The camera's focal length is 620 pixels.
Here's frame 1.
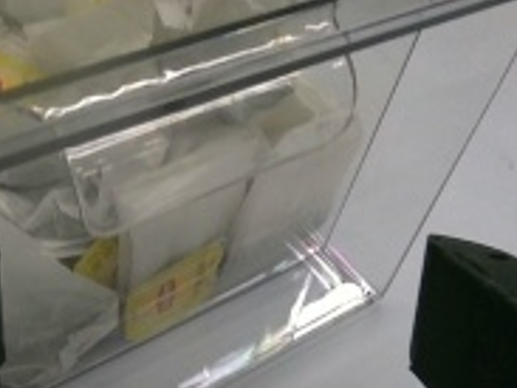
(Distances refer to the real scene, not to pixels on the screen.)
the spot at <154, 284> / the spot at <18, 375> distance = 43 millimetres
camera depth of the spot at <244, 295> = 205 millimetres
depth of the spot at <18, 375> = 149 millimetres
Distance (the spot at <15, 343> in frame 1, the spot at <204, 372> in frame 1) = 62 millimetres
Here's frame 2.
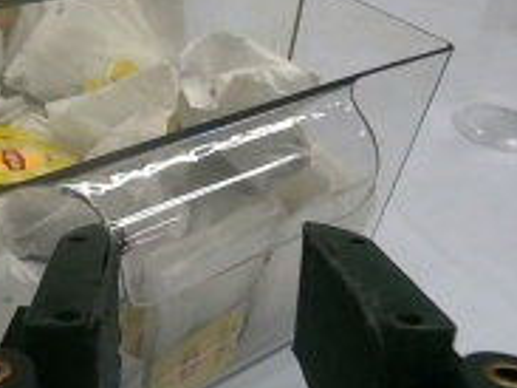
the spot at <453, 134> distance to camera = 340 millimetres
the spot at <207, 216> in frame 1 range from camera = 157 millimetres
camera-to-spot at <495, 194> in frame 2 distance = 302 millimetres
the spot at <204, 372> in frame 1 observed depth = 181 millimetres
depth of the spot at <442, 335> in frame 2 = 76 millimetres
